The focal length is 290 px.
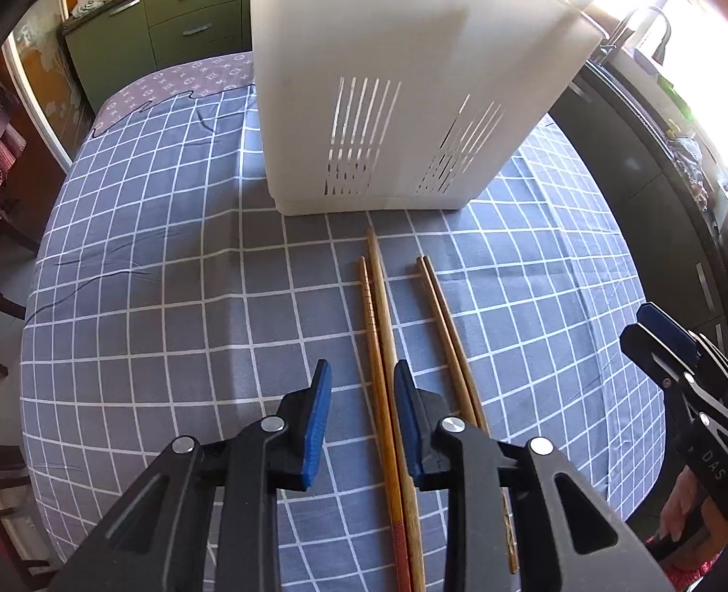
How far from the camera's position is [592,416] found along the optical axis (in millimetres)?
163

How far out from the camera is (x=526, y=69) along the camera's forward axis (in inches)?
3.14

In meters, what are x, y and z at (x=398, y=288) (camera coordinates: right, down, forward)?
(0.020, -0.004, 0.168)

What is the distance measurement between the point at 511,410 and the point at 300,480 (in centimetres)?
14.3

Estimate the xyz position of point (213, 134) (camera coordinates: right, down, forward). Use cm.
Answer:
(-11.9, -12.8, 18.6)

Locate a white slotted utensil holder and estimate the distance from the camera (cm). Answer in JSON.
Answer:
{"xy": [402, 104], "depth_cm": 10.0}

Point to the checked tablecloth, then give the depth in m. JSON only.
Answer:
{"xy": [172, 295], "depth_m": 0.142}

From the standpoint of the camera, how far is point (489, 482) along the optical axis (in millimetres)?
54

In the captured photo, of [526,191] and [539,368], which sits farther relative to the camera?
[526,191]

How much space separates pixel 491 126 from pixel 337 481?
0.191 m

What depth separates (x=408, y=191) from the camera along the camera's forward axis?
0.166 meters

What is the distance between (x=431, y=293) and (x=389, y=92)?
0.360ft

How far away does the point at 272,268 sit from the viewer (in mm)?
158

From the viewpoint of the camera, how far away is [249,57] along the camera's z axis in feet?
0.772

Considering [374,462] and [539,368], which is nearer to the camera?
[374,462]

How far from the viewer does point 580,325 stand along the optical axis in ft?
0.613

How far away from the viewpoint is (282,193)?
14.8 centimetres

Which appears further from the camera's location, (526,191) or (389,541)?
(526,191)

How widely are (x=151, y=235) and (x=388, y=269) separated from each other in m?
0.154
